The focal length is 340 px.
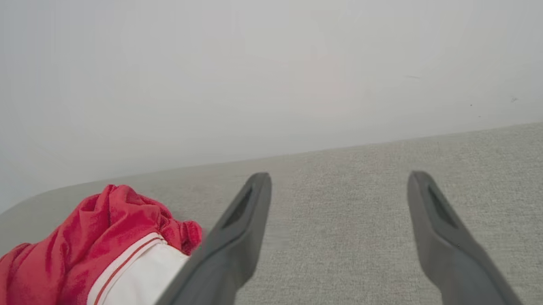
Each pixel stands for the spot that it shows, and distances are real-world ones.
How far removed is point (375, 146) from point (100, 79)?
1.638ft

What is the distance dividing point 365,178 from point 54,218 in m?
0.440

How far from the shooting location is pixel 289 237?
316 millimetres

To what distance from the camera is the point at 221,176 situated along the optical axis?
46.4 cm

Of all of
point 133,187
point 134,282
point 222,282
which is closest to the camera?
point 222,282

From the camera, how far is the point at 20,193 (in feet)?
2.936

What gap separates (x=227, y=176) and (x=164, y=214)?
0.387 feet

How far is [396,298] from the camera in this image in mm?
232

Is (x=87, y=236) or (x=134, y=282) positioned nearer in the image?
(x=134, y=282)

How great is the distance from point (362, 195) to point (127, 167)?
57.0 centimetres

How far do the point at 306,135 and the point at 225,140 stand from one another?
0.155m

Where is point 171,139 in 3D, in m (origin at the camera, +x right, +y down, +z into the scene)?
(-0.188, -0.026, 0.686)

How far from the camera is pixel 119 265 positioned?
0.301 metres

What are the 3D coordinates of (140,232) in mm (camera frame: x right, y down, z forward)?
(-113, 70, 326)

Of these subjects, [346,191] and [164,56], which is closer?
[346,191]

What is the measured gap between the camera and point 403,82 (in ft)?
1.655

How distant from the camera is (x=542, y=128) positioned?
0.332 metres

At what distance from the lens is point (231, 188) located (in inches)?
16.80

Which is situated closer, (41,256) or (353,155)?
(41,256)

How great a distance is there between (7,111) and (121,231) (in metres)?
0.578

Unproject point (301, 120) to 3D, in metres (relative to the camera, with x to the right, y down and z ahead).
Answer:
(0.052, -0.057, 0.591)

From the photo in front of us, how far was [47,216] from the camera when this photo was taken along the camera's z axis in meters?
0.542

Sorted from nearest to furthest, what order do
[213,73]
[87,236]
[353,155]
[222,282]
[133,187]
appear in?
[222,282]
[87,236]
[353,155]
[133,187]
[213,73]
